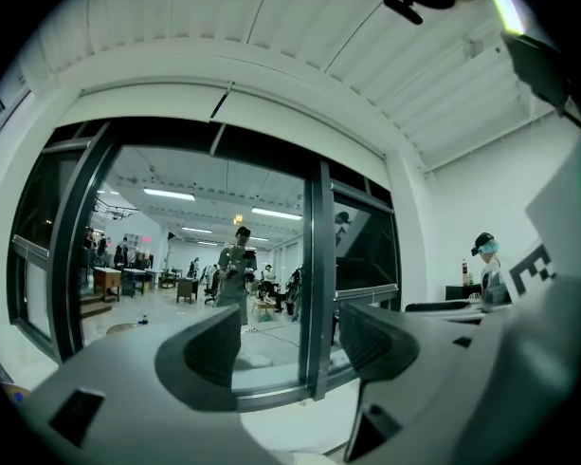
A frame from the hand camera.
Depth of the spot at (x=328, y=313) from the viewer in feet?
2.4 ft.
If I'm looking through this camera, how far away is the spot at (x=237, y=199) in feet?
10.4 ft.
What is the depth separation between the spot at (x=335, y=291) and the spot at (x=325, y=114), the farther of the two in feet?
0.8 ft.
